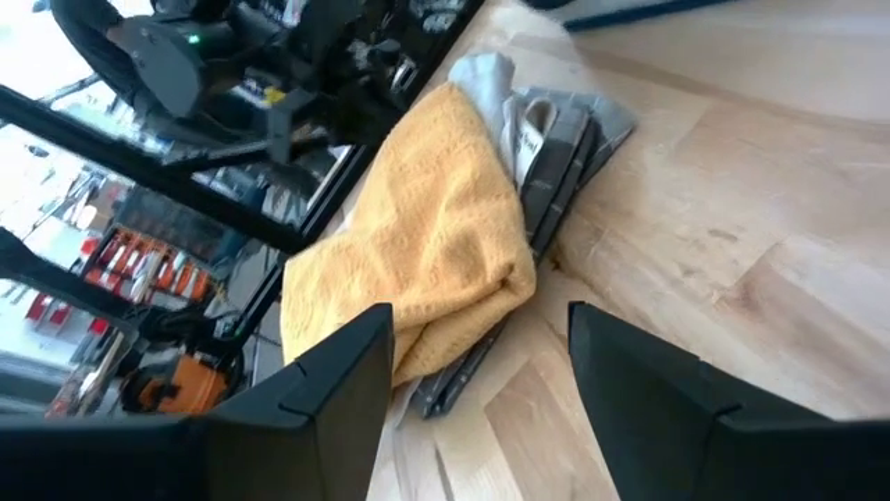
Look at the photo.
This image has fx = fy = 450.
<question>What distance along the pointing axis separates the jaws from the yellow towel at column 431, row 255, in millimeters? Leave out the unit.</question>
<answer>166</answer>
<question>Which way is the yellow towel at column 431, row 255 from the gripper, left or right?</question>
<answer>left</answer>
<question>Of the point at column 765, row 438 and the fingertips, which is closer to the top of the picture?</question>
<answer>the fingertips</answer>
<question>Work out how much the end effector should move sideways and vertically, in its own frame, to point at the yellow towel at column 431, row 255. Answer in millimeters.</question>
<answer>left 18 and down 45</answer>
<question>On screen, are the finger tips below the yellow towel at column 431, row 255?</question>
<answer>yes</answer>
